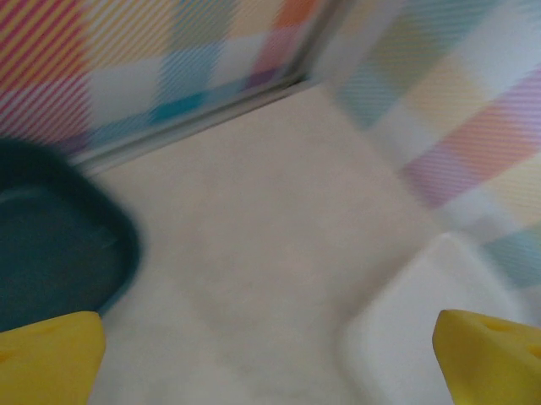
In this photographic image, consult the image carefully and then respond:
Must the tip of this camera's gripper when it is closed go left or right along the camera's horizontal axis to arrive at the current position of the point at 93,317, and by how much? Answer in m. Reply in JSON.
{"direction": "left", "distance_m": 0.047}

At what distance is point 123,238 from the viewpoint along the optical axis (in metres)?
0.302

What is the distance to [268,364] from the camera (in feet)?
1.055

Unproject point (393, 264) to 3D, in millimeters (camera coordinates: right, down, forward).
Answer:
(172, 82, 445)

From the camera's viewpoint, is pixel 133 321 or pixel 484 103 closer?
pixel 133 321

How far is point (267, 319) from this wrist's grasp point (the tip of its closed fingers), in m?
0.264

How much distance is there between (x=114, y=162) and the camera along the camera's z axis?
36.1cm

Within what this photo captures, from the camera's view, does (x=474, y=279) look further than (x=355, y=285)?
Yes

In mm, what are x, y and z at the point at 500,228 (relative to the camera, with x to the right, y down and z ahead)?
(356, 37, 499)

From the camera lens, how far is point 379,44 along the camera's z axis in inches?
19.55

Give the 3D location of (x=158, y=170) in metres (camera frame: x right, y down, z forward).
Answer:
(-0.120, -0.038, 0.372)

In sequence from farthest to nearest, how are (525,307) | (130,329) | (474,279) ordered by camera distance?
(525,307) → (474,279) → (130,329)

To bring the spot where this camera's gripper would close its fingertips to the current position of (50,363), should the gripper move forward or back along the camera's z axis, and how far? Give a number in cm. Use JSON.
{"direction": "back", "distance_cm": 2.1}

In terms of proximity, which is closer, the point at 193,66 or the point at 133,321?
the point at 133,321

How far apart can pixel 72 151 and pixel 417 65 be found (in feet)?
1.552

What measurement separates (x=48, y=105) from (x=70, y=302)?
181mm

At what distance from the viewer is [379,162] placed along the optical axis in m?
0.534

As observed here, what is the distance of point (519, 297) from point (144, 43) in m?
0.641

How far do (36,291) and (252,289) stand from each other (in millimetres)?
193

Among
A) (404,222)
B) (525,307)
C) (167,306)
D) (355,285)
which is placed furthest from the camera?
(525,307)

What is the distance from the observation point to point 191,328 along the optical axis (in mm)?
310

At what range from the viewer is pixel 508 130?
1.436ft

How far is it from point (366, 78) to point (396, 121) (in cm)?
8.4

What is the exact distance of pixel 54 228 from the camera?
29.4 centimetres

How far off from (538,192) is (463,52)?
215 millimetres

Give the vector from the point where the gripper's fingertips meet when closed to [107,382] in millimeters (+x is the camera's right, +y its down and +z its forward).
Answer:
(-129, 110, 173)

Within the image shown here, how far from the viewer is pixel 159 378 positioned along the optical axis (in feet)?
0.924
